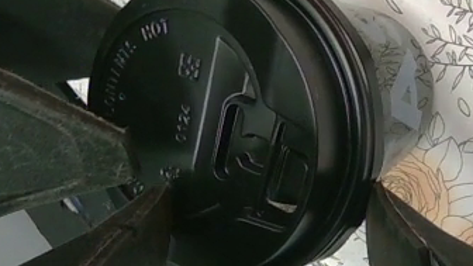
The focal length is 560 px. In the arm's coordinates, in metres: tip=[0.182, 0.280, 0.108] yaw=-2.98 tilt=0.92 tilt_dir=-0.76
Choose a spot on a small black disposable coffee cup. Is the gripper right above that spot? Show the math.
Small black disposable coffee cup: at (263, 97)
Going straight down, the gripper lands at: (267, 199)
Gap right in the picture ≈ 0.010 m
Gap up in the picture ≈ 0.030 m
Picture right, in the arm's axes = (cos(yaw), sin(yaw)) = (cos(-2.98), sin(-2.98)) = (-0.987, -0.161)
Picture up, in the arm's axes = (-sin(yaw), cos(yaw)) = (0.161, -0.987)
Move = gap right × picture right + gap up × picture up = 0.010 × (-0.987, -0.161) + 0.030 × (0.161, -0.987) = (-0.005, -0.031) m
New position = tip + move = (0.182, 0.280) + (-0.005, -0.031) = (0.177, 0.249) m
Distance to move = √((-0.005)² + (-0.031)²) = 0.031 m
Lined up (within 0.02 m)? 0.031 ≥ 0.02, so no
